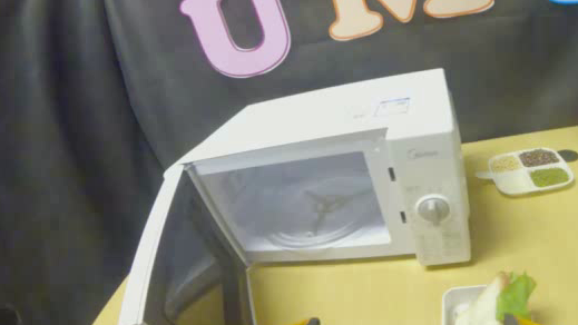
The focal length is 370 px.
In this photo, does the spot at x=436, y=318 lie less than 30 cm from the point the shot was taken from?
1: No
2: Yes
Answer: 1
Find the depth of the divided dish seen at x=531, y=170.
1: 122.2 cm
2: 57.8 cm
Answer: 2
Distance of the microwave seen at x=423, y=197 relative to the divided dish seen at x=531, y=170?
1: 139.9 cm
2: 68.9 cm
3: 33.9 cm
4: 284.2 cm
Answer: 3
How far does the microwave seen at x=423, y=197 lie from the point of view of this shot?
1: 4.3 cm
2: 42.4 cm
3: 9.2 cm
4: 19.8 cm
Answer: 2
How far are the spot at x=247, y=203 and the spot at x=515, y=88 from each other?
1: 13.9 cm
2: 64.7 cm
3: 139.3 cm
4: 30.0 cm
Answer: 2
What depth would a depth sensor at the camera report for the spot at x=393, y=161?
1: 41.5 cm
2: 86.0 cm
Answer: 1
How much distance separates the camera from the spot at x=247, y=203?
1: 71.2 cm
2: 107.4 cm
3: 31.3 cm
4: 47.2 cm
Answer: 1
